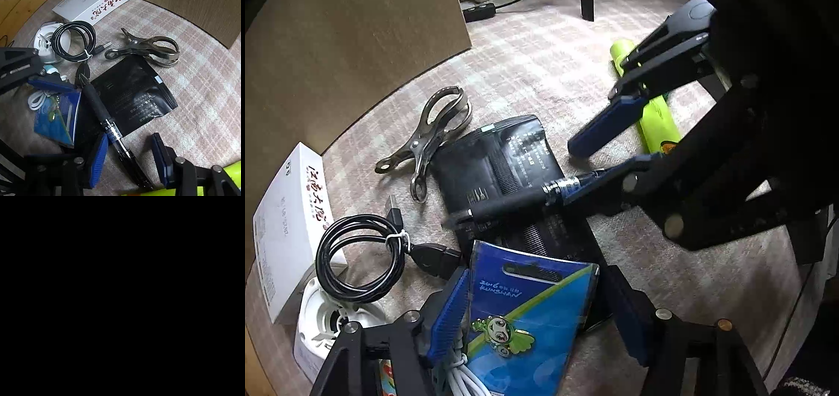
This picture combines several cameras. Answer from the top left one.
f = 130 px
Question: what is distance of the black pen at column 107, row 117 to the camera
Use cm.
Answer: 13.1 centimetres

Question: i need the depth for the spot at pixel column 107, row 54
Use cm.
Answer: 15.5 centimetres

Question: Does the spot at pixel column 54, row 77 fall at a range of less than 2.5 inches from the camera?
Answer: no

